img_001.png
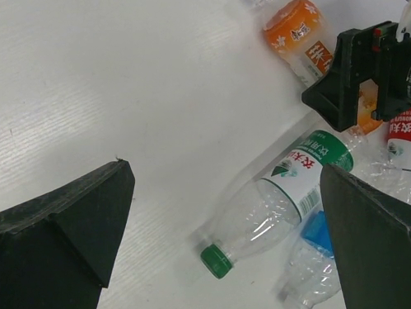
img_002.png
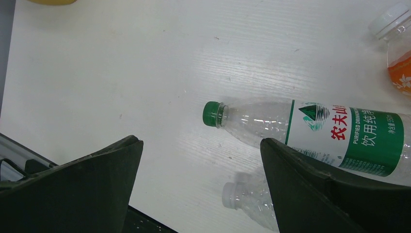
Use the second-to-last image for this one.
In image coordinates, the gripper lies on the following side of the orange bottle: left.
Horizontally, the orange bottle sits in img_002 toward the right.
